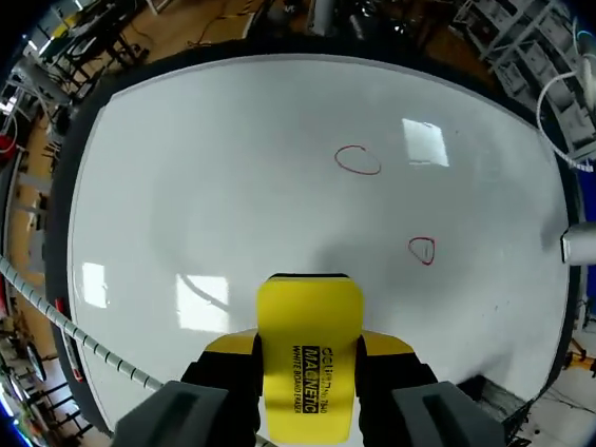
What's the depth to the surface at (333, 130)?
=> 203 mm.
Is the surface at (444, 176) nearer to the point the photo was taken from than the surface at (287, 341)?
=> Nope.
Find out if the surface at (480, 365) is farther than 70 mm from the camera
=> Yep.
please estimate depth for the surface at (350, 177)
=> 196 mm.
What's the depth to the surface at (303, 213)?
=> 191 mm.
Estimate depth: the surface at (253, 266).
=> 184 mm.
